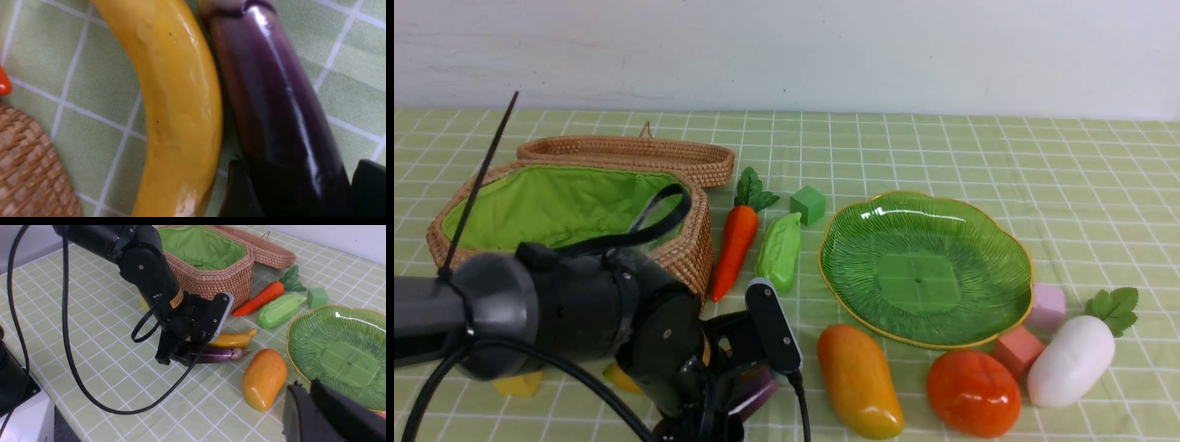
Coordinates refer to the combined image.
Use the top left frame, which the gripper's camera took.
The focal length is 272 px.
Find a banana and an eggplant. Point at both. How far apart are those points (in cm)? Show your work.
Banana: pixel (177, 99), depth: about 10.0 cm
Eggplant: pixel (271, 90), depth: about 9.6 cm
Gap in the image plane: about 3.3 cm
Depth gap = 10.0 - 9.6 = 0.4 cm
Distance = sqrt(gap in the image plane^2 + depth gap^2) = sqrt(3.3^2 + 0.4^2) = 3.3 cm
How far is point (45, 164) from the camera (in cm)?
14.3
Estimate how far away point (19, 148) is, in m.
0.14
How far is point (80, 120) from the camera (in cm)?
15.1
